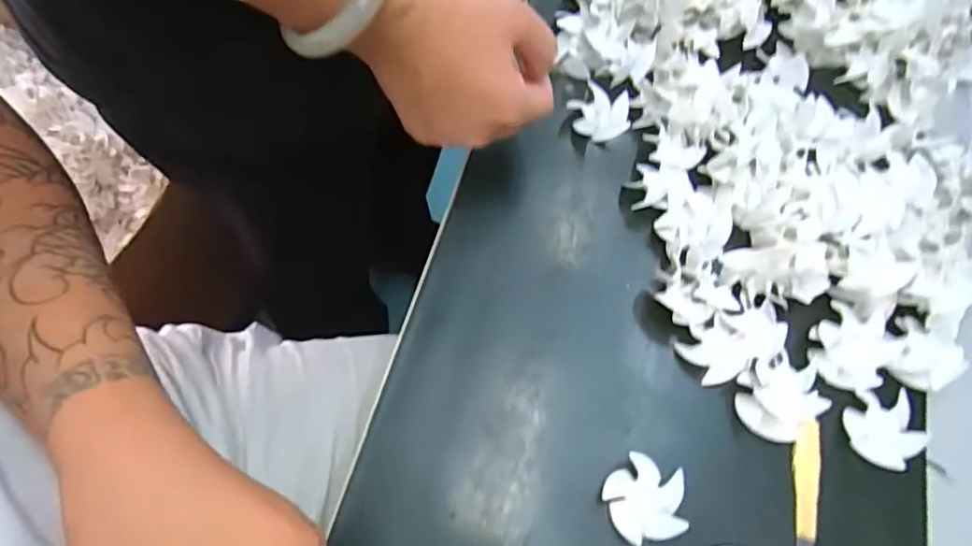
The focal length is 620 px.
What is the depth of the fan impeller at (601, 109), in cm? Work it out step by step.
Edge pixels: (567, 108), (629, 108)
Real size ≈ 4.3 cm
Apparent size = 629 - 567 = 62 px
Distance = focal length * real size / apparent size = 620 * 4.3 / 62 = 43.0 cm
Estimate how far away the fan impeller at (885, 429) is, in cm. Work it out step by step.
Edge pixels: (864, 391), (904, 470)
Real size ≈ 4.9 cm
Apparent size = sqrt((904 - 864)^2 + (470 - 391)^2) = 89 px
Distance = focal length * real size / apparent size = 620 * 4.9 / 89 = 34.1 cm
